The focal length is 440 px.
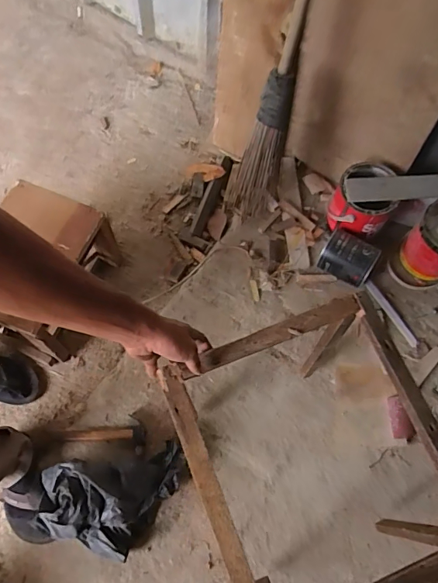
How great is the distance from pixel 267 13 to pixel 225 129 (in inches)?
13.02

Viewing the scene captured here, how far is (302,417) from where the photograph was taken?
1008mm

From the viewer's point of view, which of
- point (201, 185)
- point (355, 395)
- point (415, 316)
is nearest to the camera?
point (355, 395)

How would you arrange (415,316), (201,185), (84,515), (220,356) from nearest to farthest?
(220,356) < (84,515) < (415,316) < (201,185)

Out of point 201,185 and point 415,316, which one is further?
point 201,185

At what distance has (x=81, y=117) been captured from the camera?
1409 mm

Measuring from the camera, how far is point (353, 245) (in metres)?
1.099

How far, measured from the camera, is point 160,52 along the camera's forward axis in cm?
155.3

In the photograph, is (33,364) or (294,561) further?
(33,364)

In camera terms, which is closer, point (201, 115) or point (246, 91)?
point (246, 91)

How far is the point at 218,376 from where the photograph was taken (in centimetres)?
105.7

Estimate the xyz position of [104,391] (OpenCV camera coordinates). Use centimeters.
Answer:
(-27.9, 24.5, 104.6)

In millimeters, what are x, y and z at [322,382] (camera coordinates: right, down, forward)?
(253, 224, 1045)

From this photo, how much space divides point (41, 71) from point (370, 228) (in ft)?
3.731

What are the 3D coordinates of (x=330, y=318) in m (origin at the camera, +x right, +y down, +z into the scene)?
(0.165, 0.042, 0.649)

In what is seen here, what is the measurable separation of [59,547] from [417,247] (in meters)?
1.108

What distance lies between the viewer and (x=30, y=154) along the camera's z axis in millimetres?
1378

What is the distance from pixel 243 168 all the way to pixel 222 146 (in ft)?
0.698

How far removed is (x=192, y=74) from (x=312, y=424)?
1127 mm

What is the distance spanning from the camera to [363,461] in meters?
0.970

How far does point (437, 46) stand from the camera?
0.963 m

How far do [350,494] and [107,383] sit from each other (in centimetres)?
63.1

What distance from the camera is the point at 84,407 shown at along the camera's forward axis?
1037 millimetres
